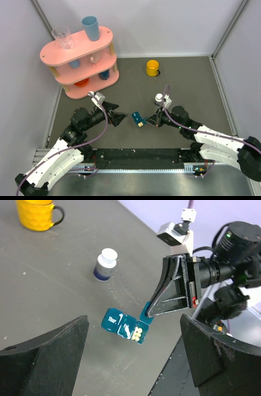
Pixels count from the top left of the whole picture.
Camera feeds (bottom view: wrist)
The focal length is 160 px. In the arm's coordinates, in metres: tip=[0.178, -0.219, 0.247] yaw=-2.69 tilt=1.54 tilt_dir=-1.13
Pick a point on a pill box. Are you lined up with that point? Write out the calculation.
Pill box: pixel (124, 326)
Where the gripper would land if it went straight down: (89, 373)
Error right in the image ~ 0.032 m
Error up in the image ~ 0.057 m
Image right, in the arm's axes = (cos(yaw), sin(yaw)) = (cos(-2.69), sin(-2.69)) = (-0.900, -0.436)
Image up, in the arm's axes = (-sin(yaw), cos(yaw)) = (0.436, -0.900)
Move = error right * image right + error up * image up = 0.032 * (-0.900, -0.436) + 0.057 * (0.436, -0.900) = (-0.004, -0.065) m
Target = tip + move = (0.178, -0.219) + (-0.004, -0.065) = (0.174, -0.284) m
Length of the move = sqrt((-0.004)**2 + (-0.065)**2) = 0.065 m
Lined up (within 0.02 m)? 0.065 >= 0.02, so no
